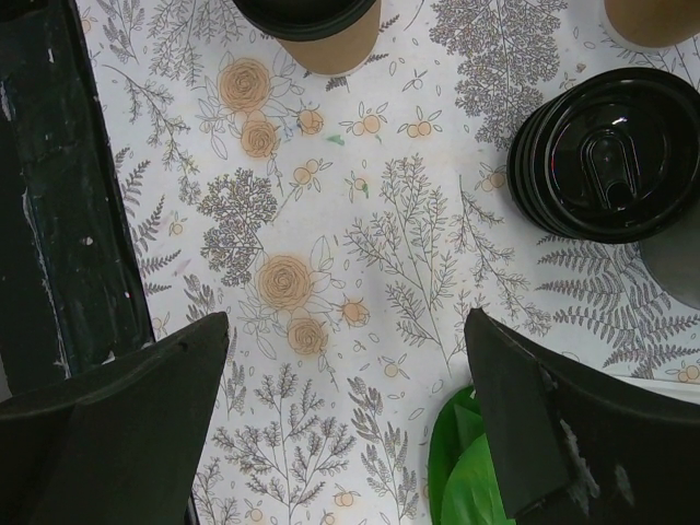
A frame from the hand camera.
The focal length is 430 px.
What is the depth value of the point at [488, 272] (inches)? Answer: 11.5
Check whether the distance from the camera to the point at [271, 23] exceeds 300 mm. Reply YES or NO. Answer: NO
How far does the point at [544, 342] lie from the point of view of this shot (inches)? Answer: 11.3
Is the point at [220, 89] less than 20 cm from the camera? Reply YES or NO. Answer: NO
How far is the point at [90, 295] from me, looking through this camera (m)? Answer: 0.331
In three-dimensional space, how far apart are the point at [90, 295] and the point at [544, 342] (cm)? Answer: 33.7
